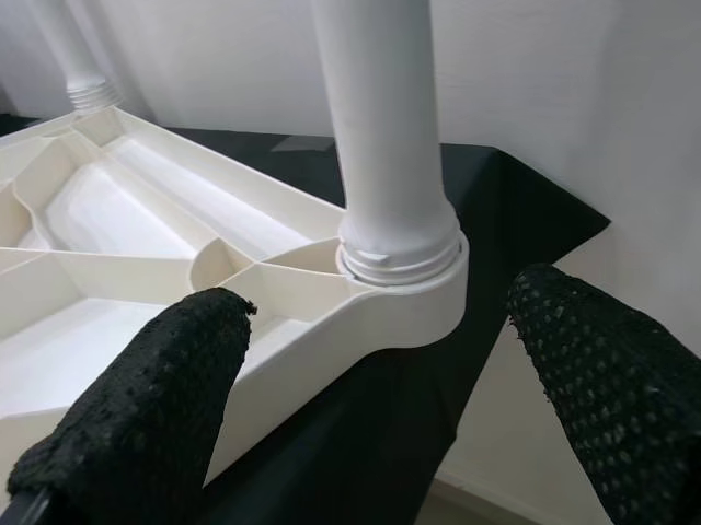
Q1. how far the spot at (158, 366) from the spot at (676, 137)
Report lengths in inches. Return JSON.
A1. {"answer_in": 13.5}

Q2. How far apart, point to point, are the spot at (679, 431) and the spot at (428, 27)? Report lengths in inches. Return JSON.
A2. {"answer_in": 5.8}

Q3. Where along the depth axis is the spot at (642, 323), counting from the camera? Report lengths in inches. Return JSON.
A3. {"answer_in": 2.9}

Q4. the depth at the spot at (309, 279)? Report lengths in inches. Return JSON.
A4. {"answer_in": 7.8}

